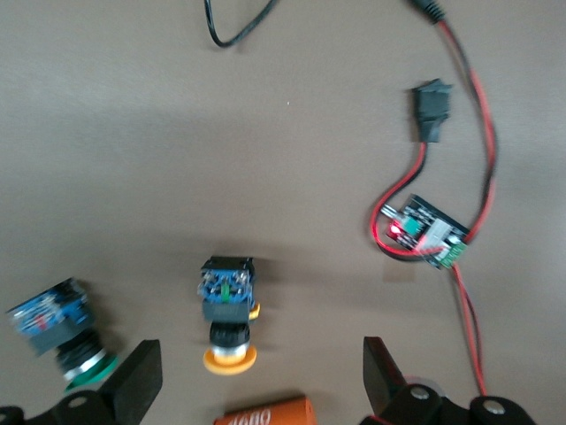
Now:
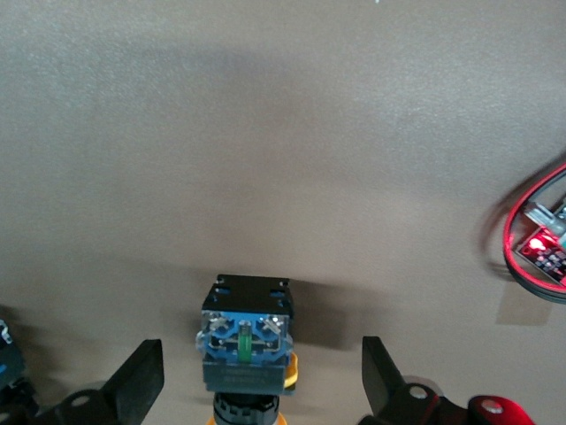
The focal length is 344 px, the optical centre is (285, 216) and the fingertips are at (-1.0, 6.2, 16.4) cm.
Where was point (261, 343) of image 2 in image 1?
[234, 290]
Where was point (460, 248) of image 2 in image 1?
[353, 234]
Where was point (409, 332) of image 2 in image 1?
[329, 289]
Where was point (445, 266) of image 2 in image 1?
[346, 246]
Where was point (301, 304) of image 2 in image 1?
[261, 272]
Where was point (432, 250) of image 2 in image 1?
[337, 236]
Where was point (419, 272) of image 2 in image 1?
[331, 250]
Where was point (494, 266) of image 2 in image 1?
[374, 244]
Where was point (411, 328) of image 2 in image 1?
[331, 286]
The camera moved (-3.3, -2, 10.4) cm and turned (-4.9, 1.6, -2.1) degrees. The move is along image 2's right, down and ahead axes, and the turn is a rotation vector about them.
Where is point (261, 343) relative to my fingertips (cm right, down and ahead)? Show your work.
In image 1: (234, 290)
Lens distortion: small
Corrected for the turn = (234, 290) rotated by (4.9, -1.6, 2.1) degrees = (223, 258)
Disparity in y = 258 - 343 = -85 px
Pixels from centre = 258 - 216 = 42 px
Depth = (focal length · move down - pixels from centre · move ahead) / disparity = (344 · (-2) - 42 · 10.4) / (-85) = (-688 - 436.8) / (-85) = -1124.8 / (-85) = 13.2 cm
Right of the camera = (x - centre x) · depth / focal length = (261 - 285) · 13.2 / 344 = -0.9 cm
Down from the camera = (y - centre y) · depth / focal length = (343 - 216) · 13.2 / 344 = 4.9 cm
Offset = (right, down, depth) - fingertips = (-0.9, 4.9, 13.2) - (-1.0, 6.2, 16.4) = (0.1, -1.3, -3.2) cm
Between the fingers? maybe
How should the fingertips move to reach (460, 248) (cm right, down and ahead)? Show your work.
In image 1: (353, 234)
Lens distortion: small
Corrected for the turn = (353, 234) rotated by (4.9, -1.6, 2.1) degrees = (343, 207)
Disparity in x = 343 - 460 = -117 px
Pixels from centre = 343 - 285 = 58 px
Depth = (focal length · move right - pixels from centre · move ahead) / disparity = (344 · (-3.3) - 58 · 10.4) / (-117) = (-1135.2 - 603.2) / (-117) = -1738.4 / (-117) = 14.9 cm
Right of the camera = (x - centre x) · depth / focal length = (460 - 285) · 14.9 / 344 = 7.6 cm
Down from the camera = (y - centre y) · depth / focal length = (248 - 216) · 14.9 / 344 = 1.4 cm
Offset = (right, down, depth) - fingertips = (7.6, 1.4, 14.9) - (-1.0, 6.2, 16.4) = (8.6, -4.8, -1.5) cm
Between the fingers? no
